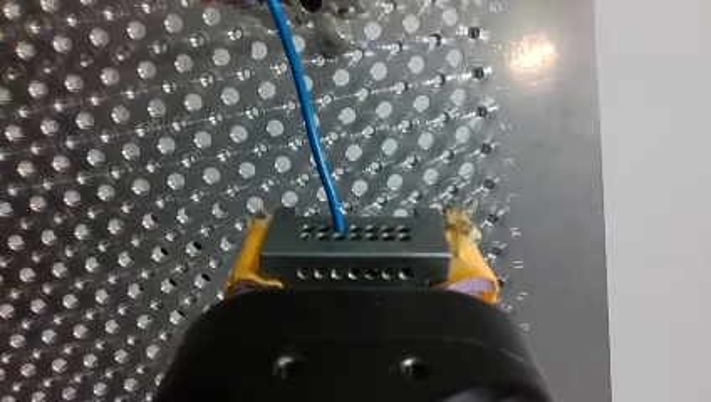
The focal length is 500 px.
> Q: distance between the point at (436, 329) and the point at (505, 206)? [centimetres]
Straight line: 24.3cm.
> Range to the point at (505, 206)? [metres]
The point at (505, 206) sits about 0.309m away.
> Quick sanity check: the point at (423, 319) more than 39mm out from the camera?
yes
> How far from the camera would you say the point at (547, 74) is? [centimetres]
I'd say 29.0cm.
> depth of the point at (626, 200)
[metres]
I'd estimate 0.322m.
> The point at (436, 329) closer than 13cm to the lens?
yes
